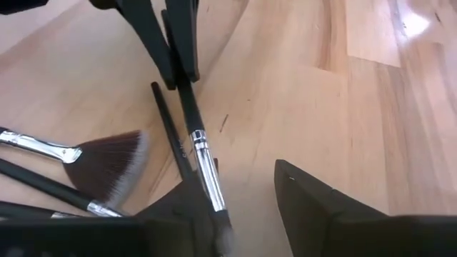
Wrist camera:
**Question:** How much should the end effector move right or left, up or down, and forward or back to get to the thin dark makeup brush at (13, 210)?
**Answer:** Left 10.4 cm; down 1.3 cm; back 1.4 cm.

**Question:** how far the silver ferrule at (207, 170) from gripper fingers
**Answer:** Roughly 2.7 cm.

